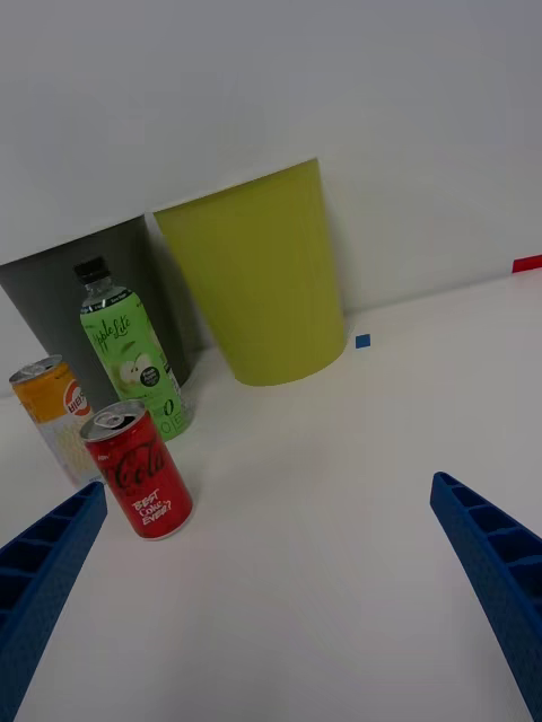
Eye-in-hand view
Could you check which is nearer to the camera, the point at [388, 563] or the point at [515, 265]?
Answer: the point at [388, 563]
Could you check which is nearer to the camera, the point at [185, 656] or the point at [273, 58]?
Answer: the point at [185, 656]
Estimate how far from the lens the point at [367, 185] is.
Answer: 57.6cm
How much distance separates the camera from the point at [89, 135]?
Answer: 57.5cm
Along the viewing direction, how far away is the point at [139, 202]?
Answer: 61.3cm
distance the point at [185, 656] and the point at [139, 202]
Answer: 54.7cm
